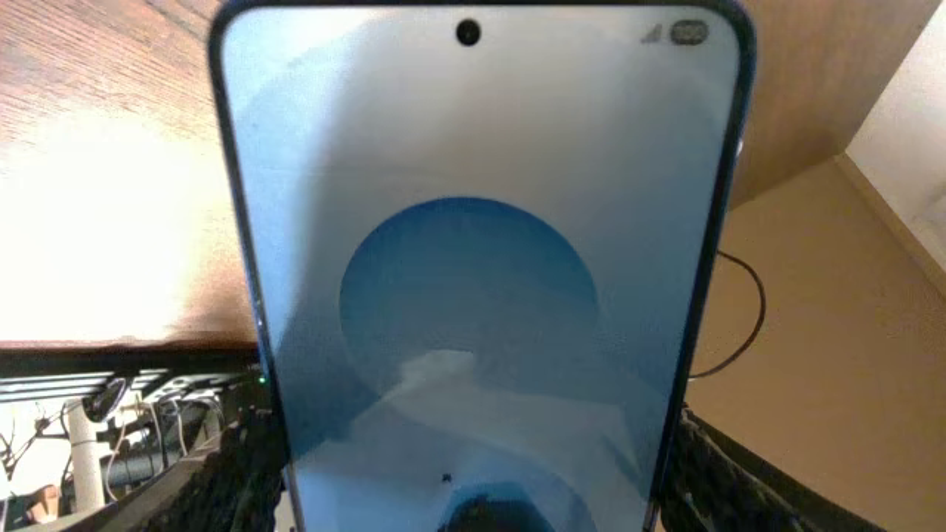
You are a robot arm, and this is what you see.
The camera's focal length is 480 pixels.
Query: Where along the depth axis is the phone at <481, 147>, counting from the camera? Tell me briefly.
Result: About 2.7 inches.
